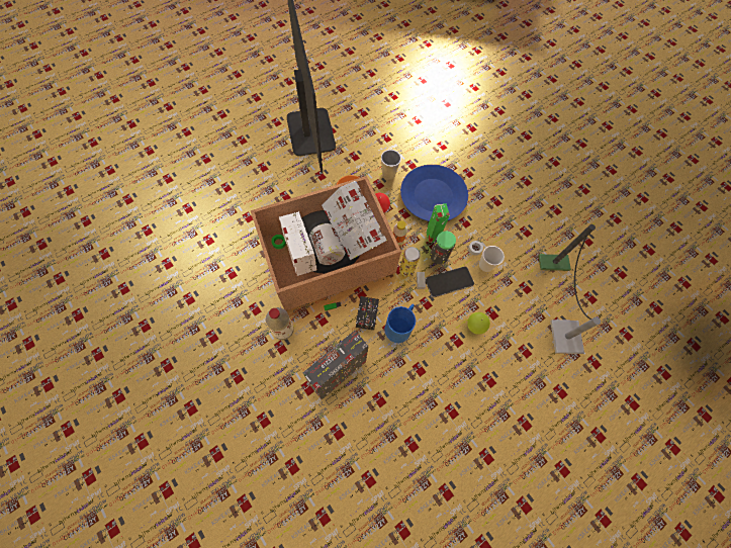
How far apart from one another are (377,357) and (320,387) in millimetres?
297

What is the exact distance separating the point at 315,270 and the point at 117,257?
707 mm

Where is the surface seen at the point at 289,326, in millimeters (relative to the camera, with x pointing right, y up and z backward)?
(-233, -161, -1305)

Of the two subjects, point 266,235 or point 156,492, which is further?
point 266,235

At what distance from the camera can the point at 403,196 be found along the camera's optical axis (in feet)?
5.17

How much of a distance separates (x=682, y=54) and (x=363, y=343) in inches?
80.57

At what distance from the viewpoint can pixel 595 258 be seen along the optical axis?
4.997 feet

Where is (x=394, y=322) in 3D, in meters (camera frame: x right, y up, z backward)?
(0.097, -0.159, -1.402)

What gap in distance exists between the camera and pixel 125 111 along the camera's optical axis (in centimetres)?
171.3

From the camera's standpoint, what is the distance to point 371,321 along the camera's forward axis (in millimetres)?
1357

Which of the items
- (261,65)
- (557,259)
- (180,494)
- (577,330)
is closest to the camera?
(180,494)

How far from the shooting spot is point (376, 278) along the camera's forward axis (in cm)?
145.4

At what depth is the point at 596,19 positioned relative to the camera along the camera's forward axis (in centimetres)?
201.9

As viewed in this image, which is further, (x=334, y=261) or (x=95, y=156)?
(x=95, y=156)

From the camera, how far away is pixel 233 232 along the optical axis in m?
1.52

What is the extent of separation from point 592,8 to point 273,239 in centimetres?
191.3

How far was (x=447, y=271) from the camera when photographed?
4.840ft
